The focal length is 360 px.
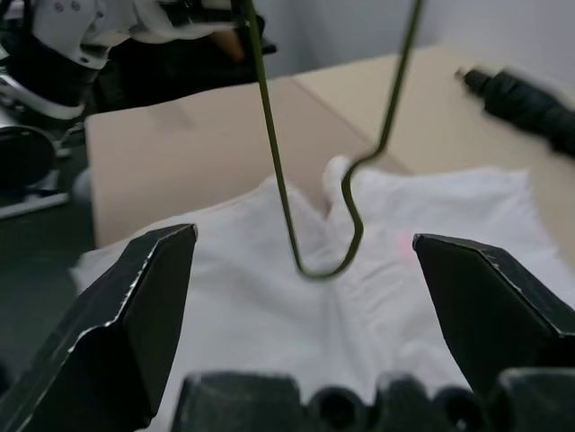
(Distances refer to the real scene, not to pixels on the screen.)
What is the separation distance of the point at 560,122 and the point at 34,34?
0.603 meters

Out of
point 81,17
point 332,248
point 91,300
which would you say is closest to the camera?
point 91,300

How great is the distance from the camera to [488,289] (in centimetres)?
7.1

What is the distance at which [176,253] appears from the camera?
84mm

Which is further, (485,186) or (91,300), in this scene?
(485,186)

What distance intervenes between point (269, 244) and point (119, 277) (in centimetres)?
29.9

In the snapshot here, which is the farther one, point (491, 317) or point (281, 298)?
point (281, 298)

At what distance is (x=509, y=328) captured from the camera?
0.216 ft

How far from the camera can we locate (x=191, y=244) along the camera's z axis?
0.099 m

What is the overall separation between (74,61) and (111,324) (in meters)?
0.291

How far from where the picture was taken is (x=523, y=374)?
0.050 meters

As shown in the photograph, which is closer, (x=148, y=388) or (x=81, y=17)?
(x=148, y=388)

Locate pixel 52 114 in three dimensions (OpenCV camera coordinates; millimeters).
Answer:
(-195, -83, 298)

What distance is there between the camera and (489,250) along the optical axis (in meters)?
0.076

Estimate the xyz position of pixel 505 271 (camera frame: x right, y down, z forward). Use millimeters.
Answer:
(43, 11, 69)

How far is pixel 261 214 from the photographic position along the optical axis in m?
0.398

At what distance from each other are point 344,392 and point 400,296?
0.266 m

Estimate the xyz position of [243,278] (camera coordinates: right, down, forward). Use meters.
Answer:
(-0.039, 0.060, 0.332)

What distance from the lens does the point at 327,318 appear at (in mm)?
296

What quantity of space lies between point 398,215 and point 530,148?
264 mm

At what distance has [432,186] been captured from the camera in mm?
418

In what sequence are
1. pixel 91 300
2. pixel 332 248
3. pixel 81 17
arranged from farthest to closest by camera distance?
1. pixel 332 248
2. pixel 81 17
3. pixel 91 300

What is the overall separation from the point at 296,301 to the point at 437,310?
0.746ft
